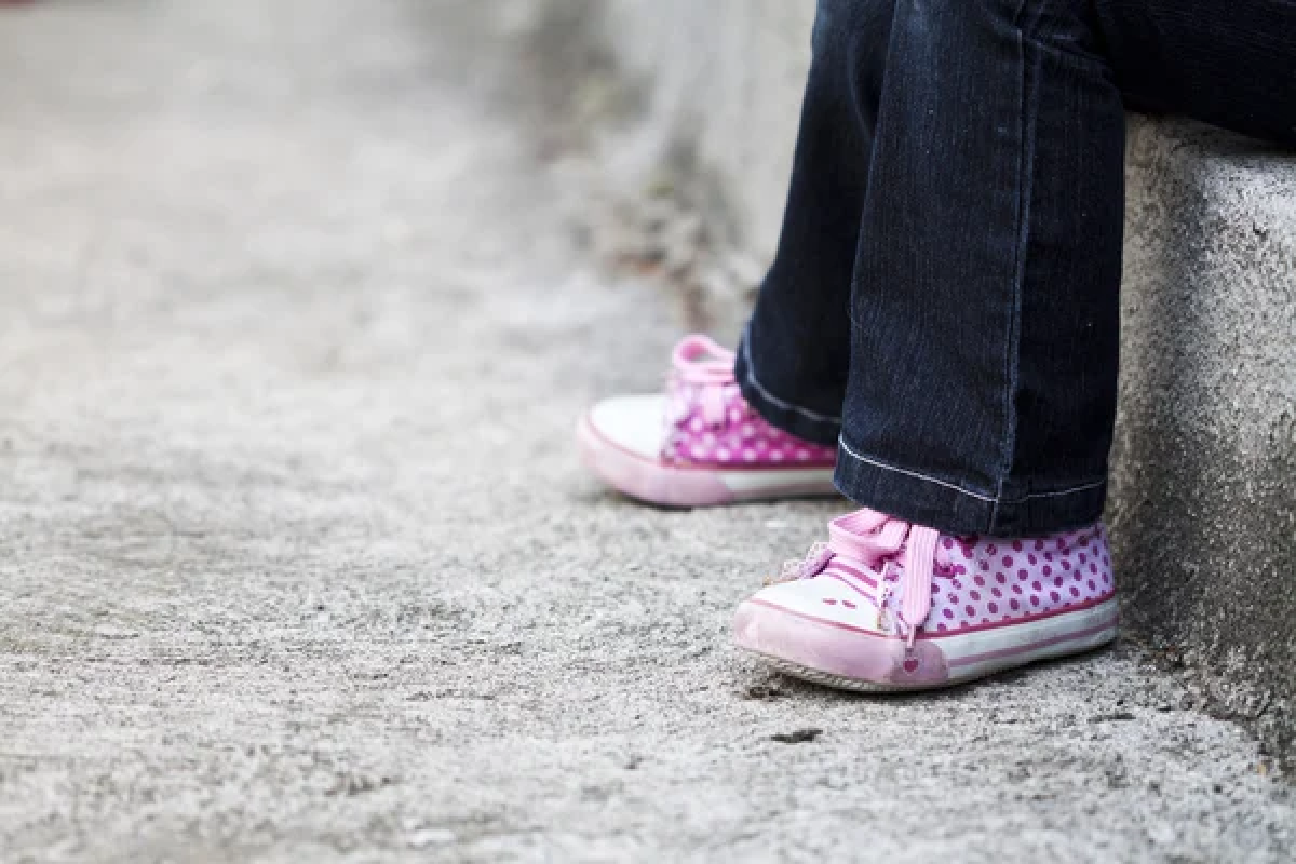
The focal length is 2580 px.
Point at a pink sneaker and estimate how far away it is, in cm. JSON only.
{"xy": [929, 605], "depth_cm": 118.0}
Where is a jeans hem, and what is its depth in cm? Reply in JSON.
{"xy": [964, 502], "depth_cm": 117.7}
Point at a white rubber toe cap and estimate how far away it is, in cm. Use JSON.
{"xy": [631, 422], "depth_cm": 151.2}
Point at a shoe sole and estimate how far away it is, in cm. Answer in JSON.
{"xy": [925, 657], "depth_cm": 117.6}
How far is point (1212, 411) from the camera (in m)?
1.194
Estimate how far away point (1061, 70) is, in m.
1.154
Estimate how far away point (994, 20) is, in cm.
114.7
